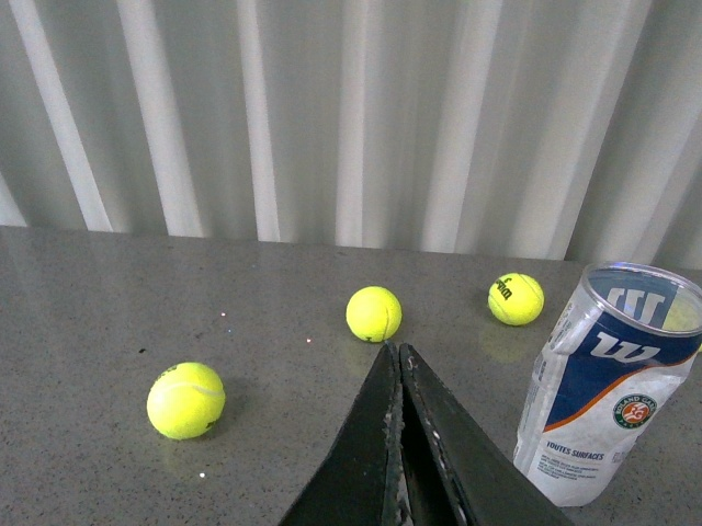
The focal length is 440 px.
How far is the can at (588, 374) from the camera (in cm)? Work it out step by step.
Real span ≈ 8.6 cm
Edges: (541, 349), (657, 411)
Span in the image = √((657 − 541)² + (411 − 349)²) = 132 px
Distance = focal length × real span / span in the image = 440 × 8.6 / 132 = 28.7 cm
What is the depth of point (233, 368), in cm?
48.8
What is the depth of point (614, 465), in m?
0.332
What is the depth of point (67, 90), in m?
0.619
